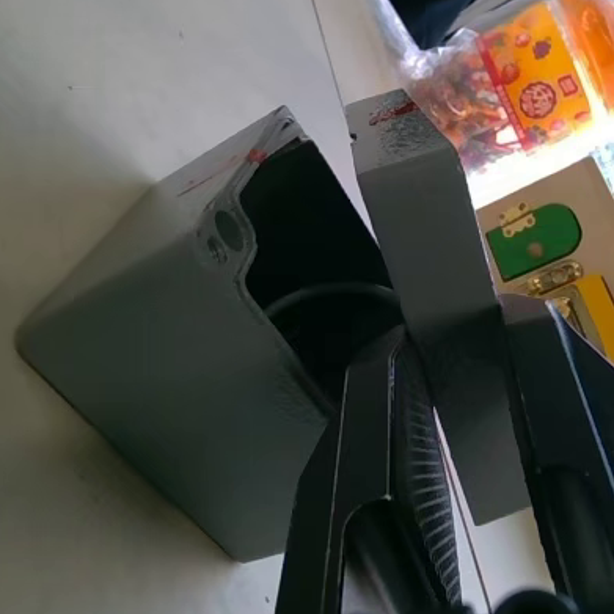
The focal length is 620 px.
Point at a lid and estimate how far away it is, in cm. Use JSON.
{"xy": [426, 277], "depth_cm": 9.0}
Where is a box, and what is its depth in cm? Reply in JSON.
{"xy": [173, 380], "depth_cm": 10.2}
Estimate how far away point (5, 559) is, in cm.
8.7
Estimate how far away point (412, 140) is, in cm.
9.1
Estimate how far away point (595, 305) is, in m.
0.43
